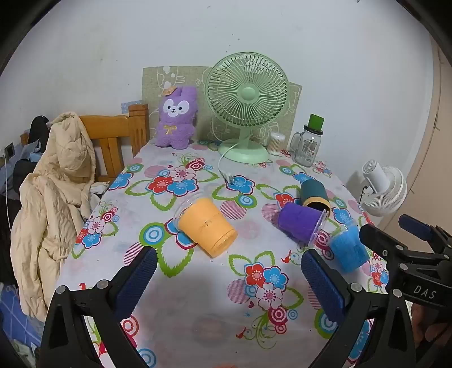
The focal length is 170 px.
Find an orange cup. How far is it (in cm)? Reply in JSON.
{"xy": [208, 226], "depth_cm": 24.1}
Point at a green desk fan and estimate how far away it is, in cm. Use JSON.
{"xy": [247, 105], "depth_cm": 38.6}
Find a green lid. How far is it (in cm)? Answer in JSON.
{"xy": [316, 123], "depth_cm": 49.3}
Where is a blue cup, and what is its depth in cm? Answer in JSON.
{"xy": [349, 248], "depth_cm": 23.5}
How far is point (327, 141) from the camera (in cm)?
66.3
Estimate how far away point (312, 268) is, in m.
0.092
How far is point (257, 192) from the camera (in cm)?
40.8
